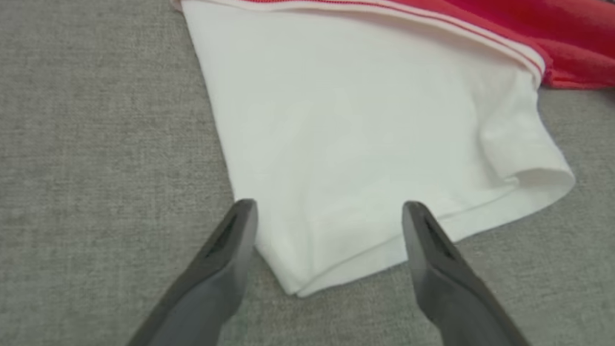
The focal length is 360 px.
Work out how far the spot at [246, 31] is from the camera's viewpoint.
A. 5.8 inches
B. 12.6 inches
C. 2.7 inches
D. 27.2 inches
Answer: A
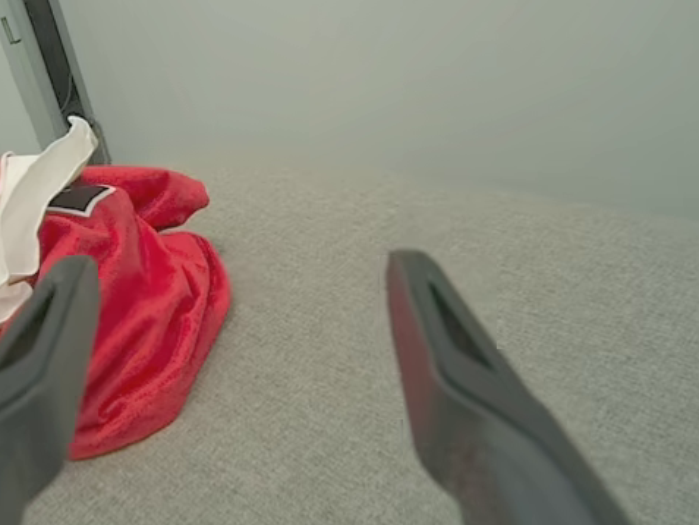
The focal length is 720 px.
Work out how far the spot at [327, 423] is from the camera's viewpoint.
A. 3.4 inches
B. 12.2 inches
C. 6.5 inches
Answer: B
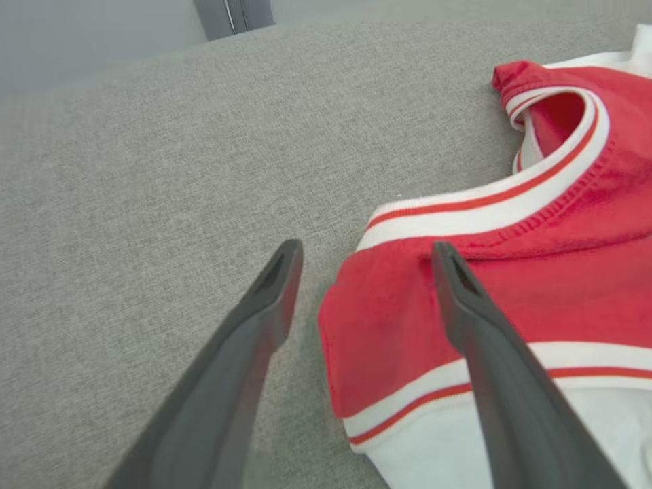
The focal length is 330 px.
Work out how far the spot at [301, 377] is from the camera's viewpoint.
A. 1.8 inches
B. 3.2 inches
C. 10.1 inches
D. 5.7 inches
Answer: D
